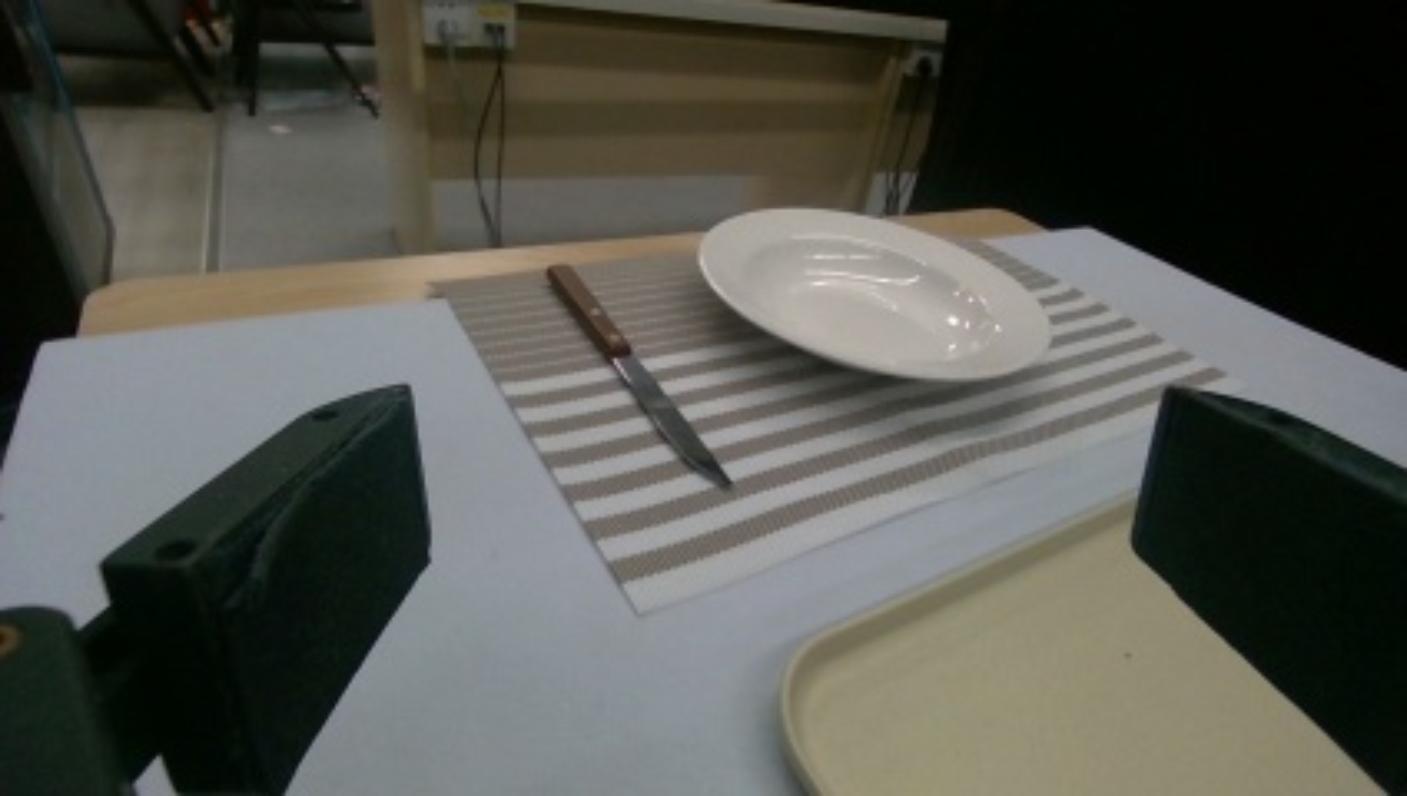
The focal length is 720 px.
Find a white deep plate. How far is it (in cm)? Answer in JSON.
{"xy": [871, 290], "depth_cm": 48.8}
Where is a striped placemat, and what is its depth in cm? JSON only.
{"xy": [831, 449], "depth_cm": 35.1}
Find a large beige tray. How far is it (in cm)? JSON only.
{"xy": [1063, 681], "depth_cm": 25.6}
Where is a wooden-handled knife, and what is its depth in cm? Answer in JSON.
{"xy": [642, 376], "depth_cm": 37.2}
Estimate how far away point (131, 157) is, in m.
2.20
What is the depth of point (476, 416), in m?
0.33
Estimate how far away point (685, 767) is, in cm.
21.4
